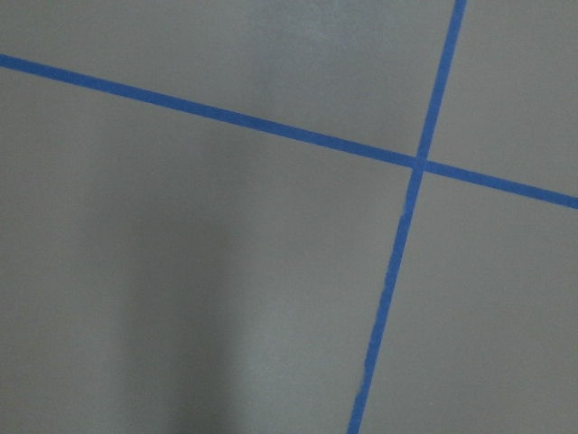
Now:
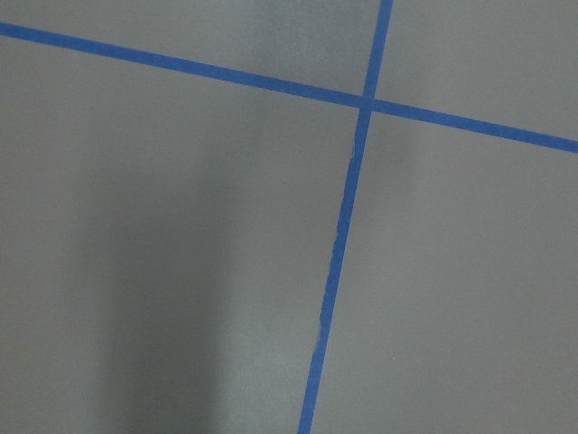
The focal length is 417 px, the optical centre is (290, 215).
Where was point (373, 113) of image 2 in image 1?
[426, 173]
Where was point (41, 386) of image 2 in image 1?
[102, 416]
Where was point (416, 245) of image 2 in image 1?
[458, 298]
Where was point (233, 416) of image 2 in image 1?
out of view
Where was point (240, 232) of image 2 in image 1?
[294, 280]
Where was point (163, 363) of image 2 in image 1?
[217, 398]
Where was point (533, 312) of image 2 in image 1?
[564, 365]
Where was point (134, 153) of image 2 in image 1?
[199, 201]
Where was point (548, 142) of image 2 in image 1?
out of view
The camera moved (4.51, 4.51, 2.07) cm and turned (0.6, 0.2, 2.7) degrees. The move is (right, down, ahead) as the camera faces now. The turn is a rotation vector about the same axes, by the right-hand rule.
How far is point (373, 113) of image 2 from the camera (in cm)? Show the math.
Match in image 1: (426, 173)
Lens distortion: small
Without the rotation = (426, 173) rotated by (-0.6, -0.2, -2.7) degrees = (422, 171)
Disparity in y = 171 - 113 = 58 px
Pixels from centre = 171 - 215 = -44 px
Depth = (focal length · move down - pixels from centre · move ahead) / disparity = (417 · 4.51 - (-44) · 2.07) / 58 = (1880.67 - (-91.08)) / 58 = 1971.75 / 58 = 34.0 cm
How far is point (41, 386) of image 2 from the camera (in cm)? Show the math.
Match in image 1: (102, 416)
Lens distortion: small
Without the rotation = (102, 416) rotated by (-0.6, -0.2, -2.7) degrees = (109, 430)
Disparity in x = 109 - 41 = 68 px
Pixels from centre = 109 - 290 = -181 px
Depth = (focal length · move right - pixels from centre · move ahead) / disparity = (417 · 4.51 - (-181) · 2.07) / 68 = (1880.67 - (-374.67)) / 68 = 2255.34 / 68 = 33.2 cm
